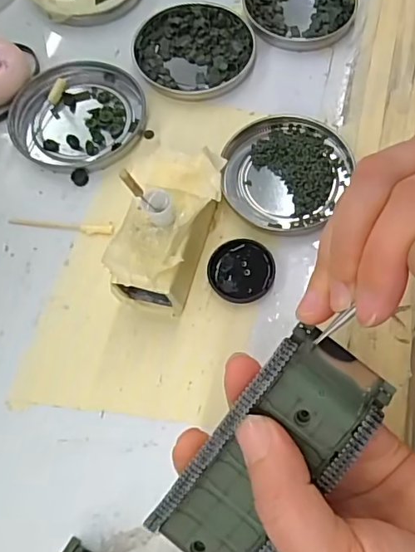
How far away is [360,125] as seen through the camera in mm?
299

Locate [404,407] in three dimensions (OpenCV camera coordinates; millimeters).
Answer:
(101, 67, 240)

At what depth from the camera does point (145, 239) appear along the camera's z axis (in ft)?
0.846

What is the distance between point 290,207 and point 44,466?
18.3cm

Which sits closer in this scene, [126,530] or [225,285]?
[126,530]

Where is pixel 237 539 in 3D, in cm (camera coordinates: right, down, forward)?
(1.3, 9.5, 18.6)

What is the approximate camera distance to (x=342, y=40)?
328 mm

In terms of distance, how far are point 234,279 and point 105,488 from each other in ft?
0.387

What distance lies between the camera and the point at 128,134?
32.3 centimetres

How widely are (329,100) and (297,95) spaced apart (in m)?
0.022

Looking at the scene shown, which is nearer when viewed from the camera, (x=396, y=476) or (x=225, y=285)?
(x=396, y=476)

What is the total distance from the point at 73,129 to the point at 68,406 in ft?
0.550

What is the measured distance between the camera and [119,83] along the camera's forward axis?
0.341 m

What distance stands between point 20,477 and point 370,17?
0.348m

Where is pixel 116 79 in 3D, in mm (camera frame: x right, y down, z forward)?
(-55, -130, 341)

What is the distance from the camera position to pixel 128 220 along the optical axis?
0.263 m

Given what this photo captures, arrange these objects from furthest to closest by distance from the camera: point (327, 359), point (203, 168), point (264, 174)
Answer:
point (264, 174)
point (203, 168)
point (327, 359)

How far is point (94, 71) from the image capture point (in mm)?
343

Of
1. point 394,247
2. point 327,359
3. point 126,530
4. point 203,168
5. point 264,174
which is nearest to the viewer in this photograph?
point 394,247

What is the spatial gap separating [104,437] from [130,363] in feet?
0.122

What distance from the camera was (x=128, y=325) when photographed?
0.278m

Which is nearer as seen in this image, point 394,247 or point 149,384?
point 394,247

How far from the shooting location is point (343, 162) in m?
0.293
